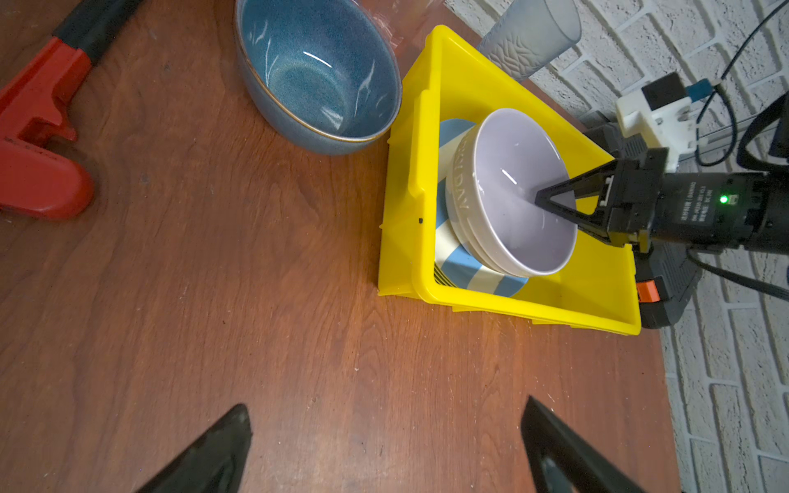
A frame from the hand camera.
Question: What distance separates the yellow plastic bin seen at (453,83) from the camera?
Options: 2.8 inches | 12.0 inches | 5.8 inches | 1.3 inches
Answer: 12.0 inches

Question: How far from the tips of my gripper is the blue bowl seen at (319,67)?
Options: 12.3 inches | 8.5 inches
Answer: 12.3 inches

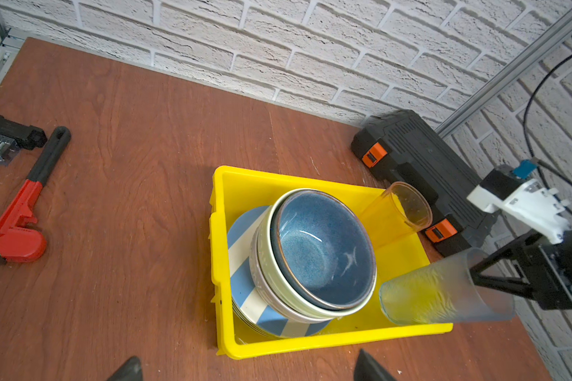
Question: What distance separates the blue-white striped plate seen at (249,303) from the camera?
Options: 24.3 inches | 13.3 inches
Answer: 13.3 inches

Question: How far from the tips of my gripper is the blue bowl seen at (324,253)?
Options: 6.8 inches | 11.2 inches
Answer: 11.2 inches

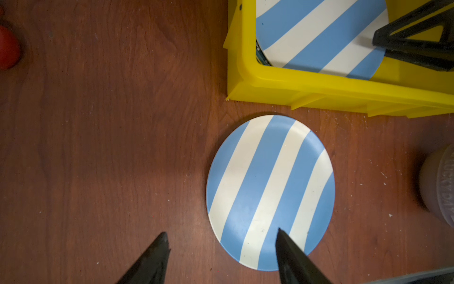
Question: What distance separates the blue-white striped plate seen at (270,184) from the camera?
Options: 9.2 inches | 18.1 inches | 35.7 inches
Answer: 9.2 inches

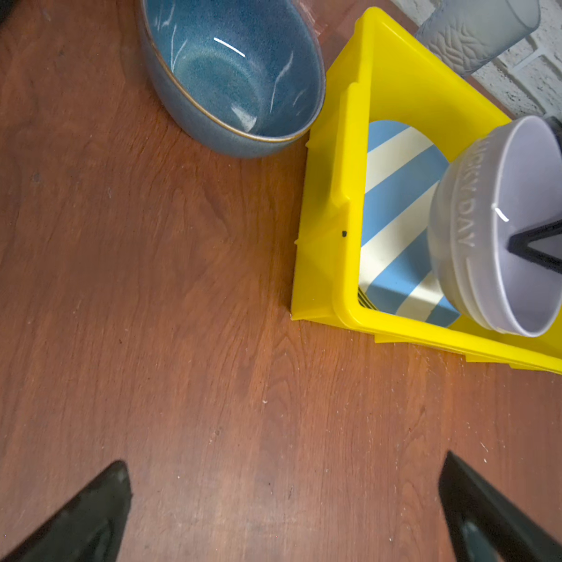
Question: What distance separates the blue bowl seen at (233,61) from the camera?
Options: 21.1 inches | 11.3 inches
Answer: 11.3 inches

